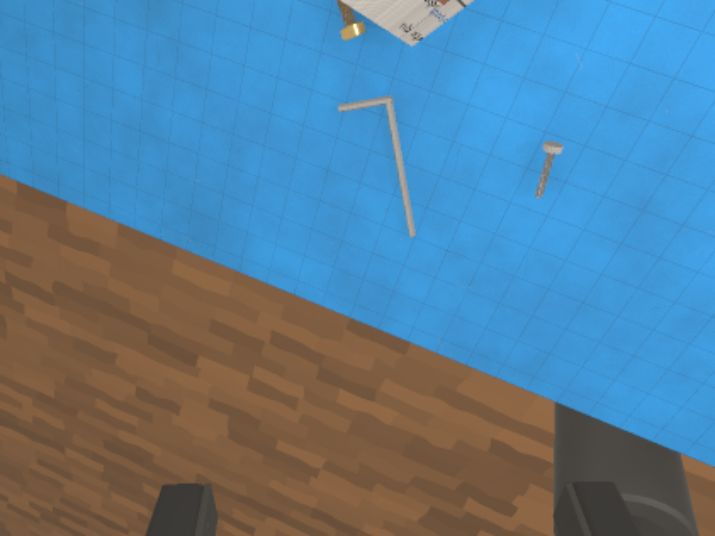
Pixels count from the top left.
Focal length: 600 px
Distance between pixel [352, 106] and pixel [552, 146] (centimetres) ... 10.7
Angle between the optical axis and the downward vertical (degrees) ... 33
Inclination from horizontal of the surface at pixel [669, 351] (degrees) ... 0
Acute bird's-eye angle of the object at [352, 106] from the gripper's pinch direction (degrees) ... 77
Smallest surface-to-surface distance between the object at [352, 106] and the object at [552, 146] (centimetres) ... 6.8
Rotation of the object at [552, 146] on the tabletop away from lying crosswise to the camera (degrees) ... 84
